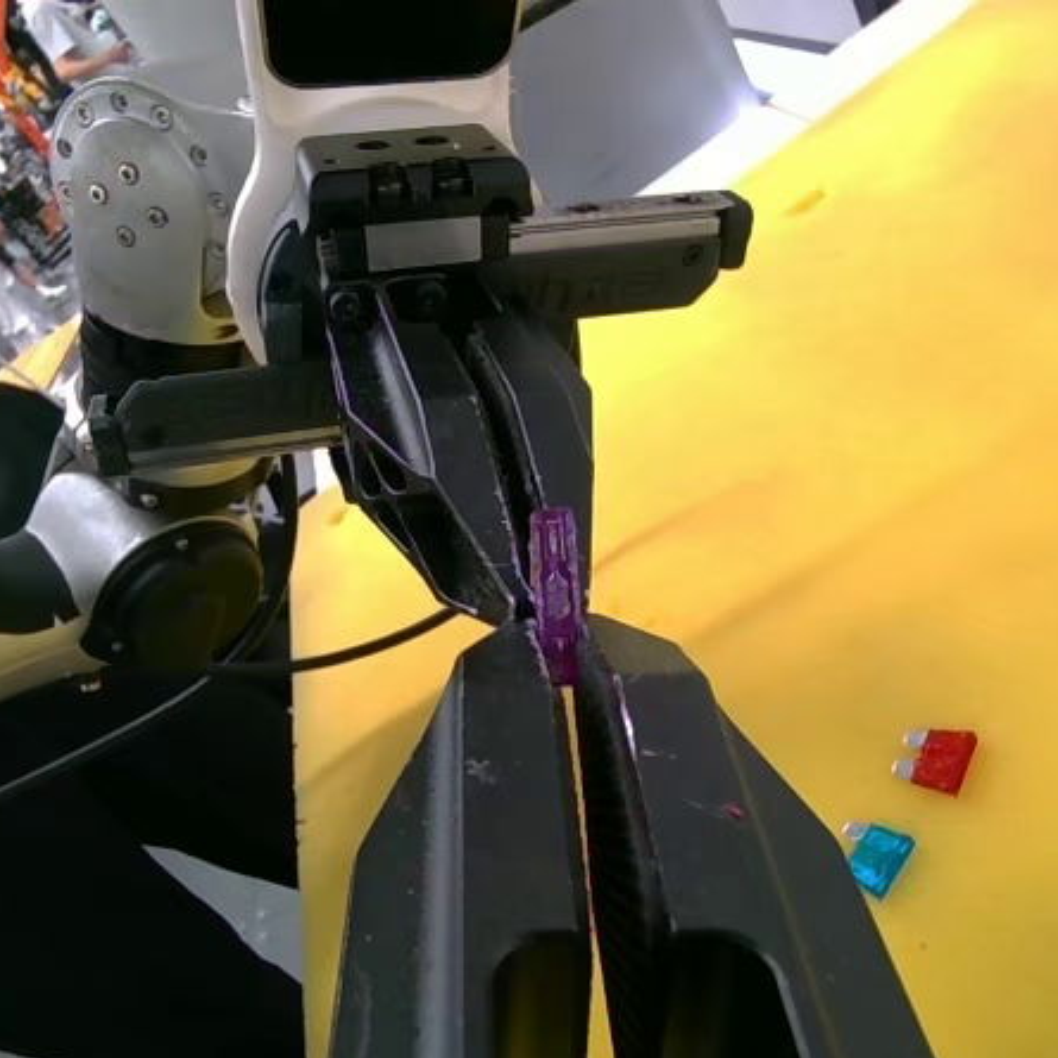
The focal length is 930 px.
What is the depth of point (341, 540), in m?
0.53
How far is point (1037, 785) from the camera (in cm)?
23.6
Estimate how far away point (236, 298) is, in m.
0.18
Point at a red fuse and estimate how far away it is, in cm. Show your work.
Pixel: (945, 750)
Edges: (925, 785), (943, 731)
Size in pixels = √((943 − 925)² + (785 − 731)²) = 57 px
True size ≈ 1.6 cm
Distance from the camera = focal length × true size ÷ size in pixels = 930 × 1.6 ÷ 57 = 26.1 cm
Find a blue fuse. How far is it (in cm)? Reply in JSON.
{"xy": [883, 849], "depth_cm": 24.3}
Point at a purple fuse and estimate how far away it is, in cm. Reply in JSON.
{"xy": [555, 536], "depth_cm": 9.6}
